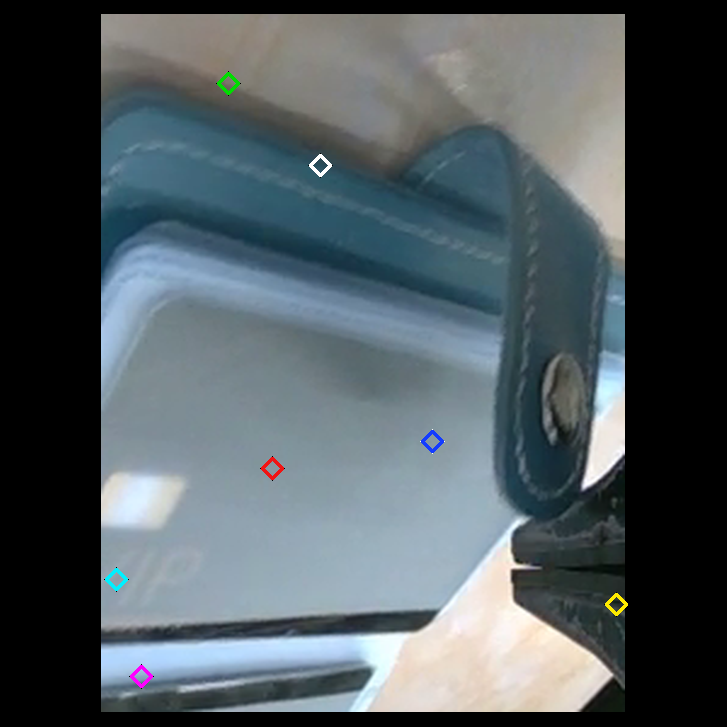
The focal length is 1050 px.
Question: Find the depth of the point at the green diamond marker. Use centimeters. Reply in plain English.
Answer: Looks like 11.2cm.

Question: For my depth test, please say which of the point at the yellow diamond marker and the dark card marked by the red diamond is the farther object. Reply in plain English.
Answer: The dark card marked by the red diamond, by depth.

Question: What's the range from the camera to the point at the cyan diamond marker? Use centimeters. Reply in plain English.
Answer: About 13.2cm from the camera.

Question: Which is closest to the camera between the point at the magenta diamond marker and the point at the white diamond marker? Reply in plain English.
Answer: The point at the white diamond marker is closer to the camera.

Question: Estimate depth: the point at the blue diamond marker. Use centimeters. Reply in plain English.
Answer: Somewhere near 15.1cm.

